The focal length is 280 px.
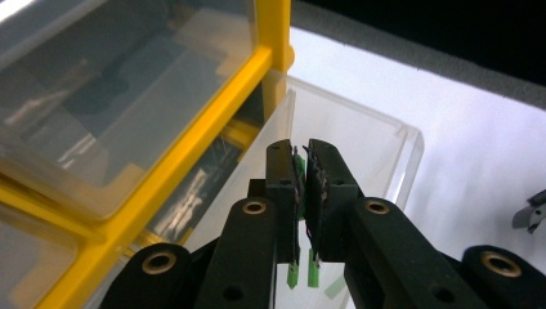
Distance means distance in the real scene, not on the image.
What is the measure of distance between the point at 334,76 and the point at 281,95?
289 millimetres

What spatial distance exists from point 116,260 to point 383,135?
14.3 cm

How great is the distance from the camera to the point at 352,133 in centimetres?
16.9

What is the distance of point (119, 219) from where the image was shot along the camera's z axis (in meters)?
0.106

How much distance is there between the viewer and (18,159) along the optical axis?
7.1 cm

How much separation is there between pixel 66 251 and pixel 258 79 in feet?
0.375

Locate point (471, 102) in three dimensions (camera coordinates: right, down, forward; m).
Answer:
(0.293, -0.076, 0.404)

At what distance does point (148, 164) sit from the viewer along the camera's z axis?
0.369 feet

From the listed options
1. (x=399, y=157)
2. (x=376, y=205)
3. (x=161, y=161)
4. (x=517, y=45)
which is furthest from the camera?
(x=517, y=45)

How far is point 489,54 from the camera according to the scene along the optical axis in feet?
3.530

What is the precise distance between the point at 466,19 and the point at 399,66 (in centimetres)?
86.8

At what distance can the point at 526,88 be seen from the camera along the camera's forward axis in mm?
1086

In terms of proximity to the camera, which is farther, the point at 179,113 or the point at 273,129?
the point at 273,129

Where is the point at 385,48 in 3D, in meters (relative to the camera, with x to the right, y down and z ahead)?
(0.505, -0.469, 1.227)

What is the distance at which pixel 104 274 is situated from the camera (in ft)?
0.343

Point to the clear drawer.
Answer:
(359, 138)

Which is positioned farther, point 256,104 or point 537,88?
point 537,88

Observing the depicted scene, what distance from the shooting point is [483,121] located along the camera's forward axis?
0.387m
